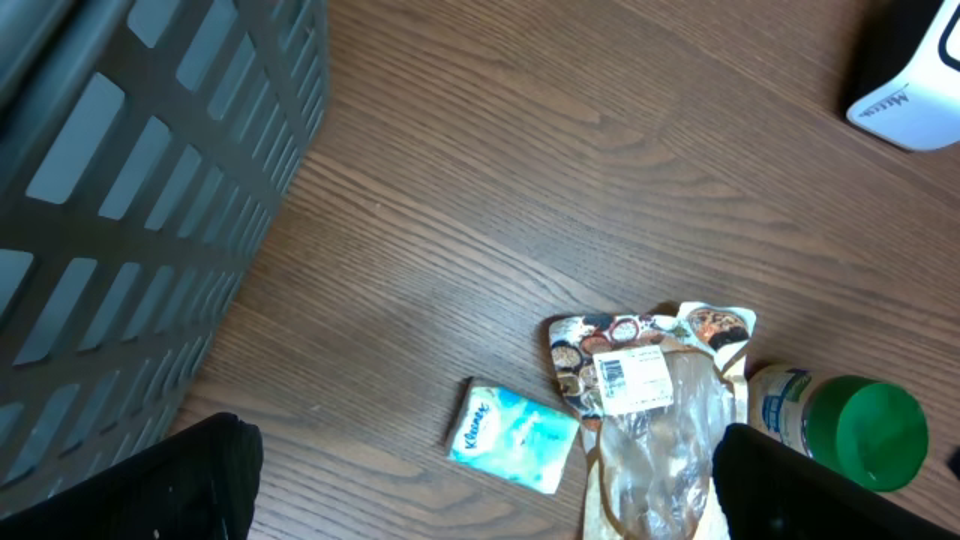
How far is the green-lidded jar from the fingertips along the camera's axes (x right, y down, z forward)? Express x, y, z in meters as the signed offset from the fingertips to it.
(0.220, 0.055, 0.193)
How far and in which direction is the glossy teal tissue pack from the gripper's fingertips? Give it as x, y, z in meters using camera axes x right, y down, z forward.
(0.020, 0.071, 0.214)
